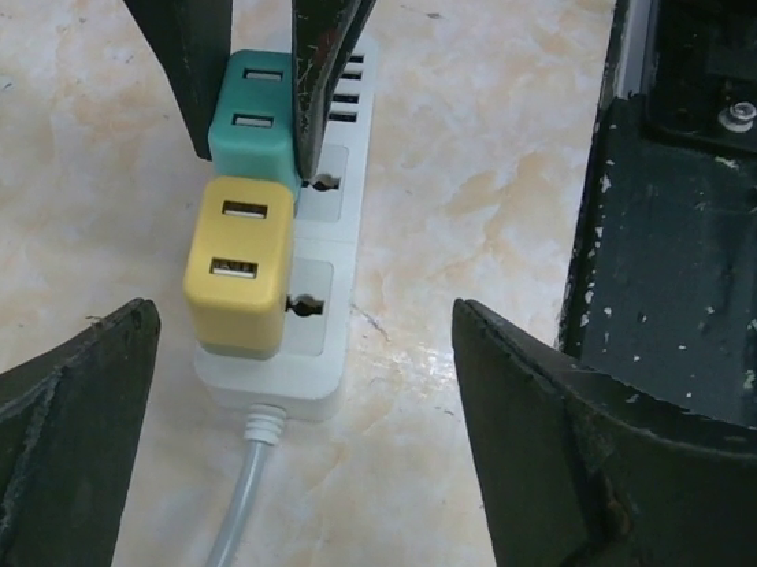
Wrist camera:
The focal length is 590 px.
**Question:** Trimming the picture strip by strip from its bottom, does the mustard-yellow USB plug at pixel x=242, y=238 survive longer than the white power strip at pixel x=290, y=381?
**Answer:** yes

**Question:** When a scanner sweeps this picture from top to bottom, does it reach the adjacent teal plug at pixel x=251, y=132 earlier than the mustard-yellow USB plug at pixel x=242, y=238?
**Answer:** yes

